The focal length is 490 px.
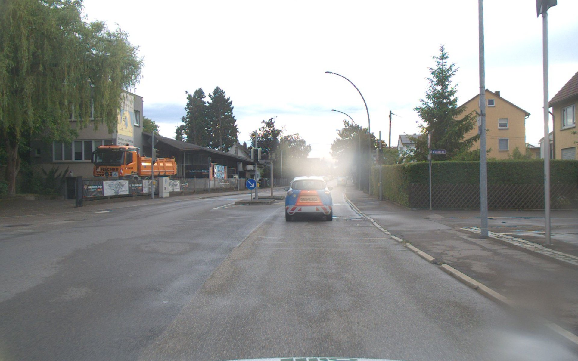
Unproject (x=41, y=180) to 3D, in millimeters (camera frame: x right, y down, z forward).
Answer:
(-19586, 254, 37662)

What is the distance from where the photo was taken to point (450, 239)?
11.3 m

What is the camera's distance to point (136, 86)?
2803 cm

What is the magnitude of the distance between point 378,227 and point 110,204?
15866 millimetres

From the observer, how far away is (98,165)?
32.0m

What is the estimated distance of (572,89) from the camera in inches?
1291

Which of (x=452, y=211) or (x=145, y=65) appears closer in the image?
(x=452, y=211)

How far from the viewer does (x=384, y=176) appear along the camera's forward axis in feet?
101

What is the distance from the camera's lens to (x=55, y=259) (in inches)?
346

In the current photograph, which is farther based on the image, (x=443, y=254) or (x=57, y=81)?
(x=57, y=81)

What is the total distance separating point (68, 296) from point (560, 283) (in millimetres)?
6589

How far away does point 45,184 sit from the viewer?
39.7m

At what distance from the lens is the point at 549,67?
10.4 m

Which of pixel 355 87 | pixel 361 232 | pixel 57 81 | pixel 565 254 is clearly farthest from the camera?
pixel 355 87

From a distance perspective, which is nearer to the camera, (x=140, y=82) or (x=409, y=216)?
(x=409, y=216)

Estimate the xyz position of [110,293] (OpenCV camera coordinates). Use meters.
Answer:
(-2.37, 1.44, 6.31)

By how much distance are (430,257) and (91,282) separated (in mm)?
5950

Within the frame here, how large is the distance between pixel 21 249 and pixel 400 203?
18371 mm

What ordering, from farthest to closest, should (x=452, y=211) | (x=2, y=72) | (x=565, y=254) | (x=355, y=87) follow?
1. (x=355, y=87)
2. (x=2, y=72)
3. (x=452, y=211)
4. (x=565, y=254)

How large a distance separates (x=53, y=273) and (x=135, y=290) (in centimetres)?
200

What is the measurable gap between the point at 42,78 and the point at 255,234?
57.6 feet

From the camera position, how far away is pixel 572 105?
32853mm

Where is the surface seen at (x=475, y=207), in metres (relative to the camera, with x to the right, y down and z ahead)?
(7.62, 1.18, 20.43)
